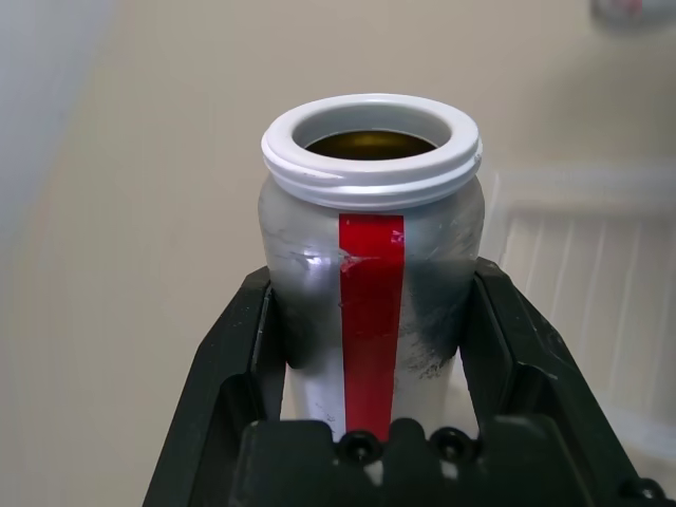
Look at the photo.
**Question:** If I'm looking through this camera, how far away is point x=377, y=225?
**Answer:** roughly 7.9 cm

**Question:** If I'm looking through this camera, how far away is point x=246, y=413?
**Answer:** roughly 8.2 cm

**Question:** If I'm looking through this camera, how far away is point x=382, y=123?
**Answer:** roughly 10.0 cm

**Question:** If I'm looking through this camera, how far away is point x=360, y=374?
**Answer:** roughly 9.8 cm

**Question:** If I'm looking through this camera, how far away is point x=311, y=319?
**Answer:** roughly 9.4 cm

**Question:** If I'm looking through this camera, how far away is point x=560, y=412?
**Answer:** roughly 7.0 cm

